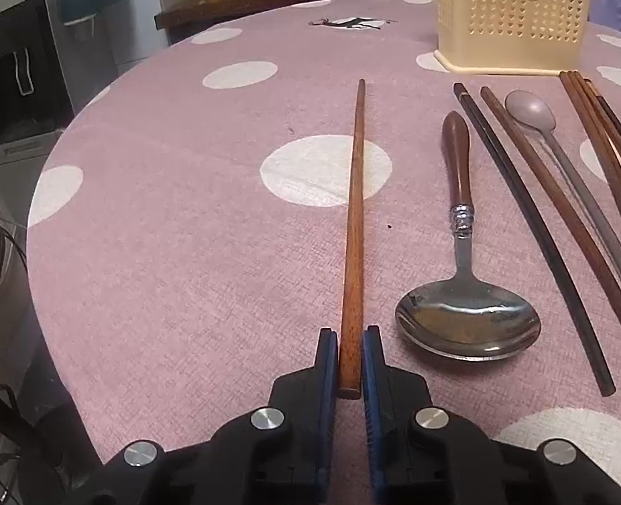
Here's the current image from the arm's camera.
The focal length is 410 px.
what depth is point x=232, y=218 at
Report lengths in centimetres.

18.9 centimetres

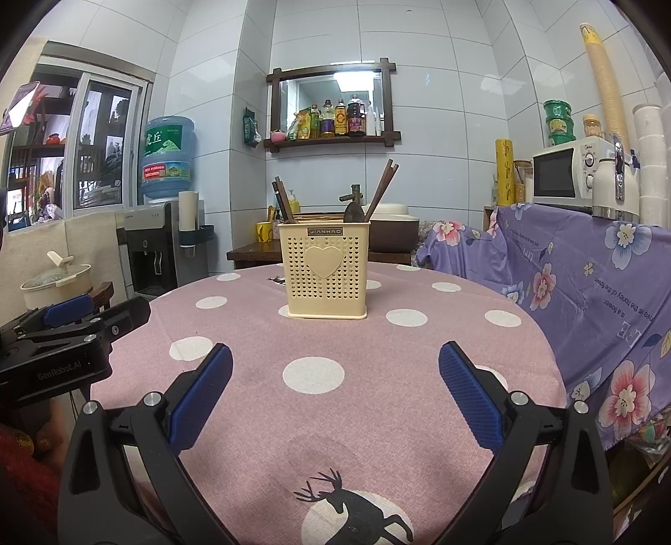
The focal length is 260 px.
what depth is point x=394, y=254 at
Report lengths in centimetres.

96.3 centimetres

